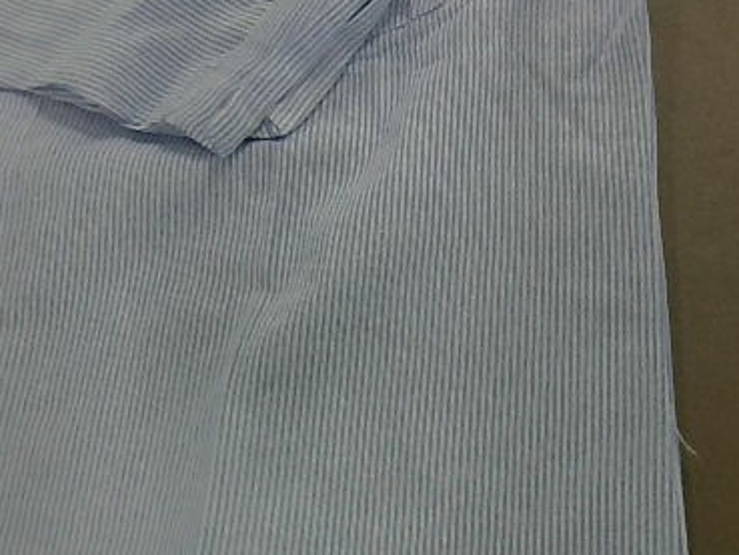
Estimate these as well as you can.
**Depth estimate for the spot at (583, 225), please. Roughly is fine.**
Close to 13 inches.

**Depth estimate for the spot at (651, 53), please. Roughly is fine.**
Close to 14 inches.

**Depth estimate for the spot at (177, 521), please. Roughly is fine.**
Close to 12 inches.

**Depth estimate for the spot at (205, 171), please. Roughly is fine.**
Close to 14 inches.

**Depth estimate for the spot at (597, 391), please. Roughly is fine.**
Close to 12 inches.

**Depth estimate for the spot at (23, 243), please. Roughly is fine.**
Close to 15 inches.

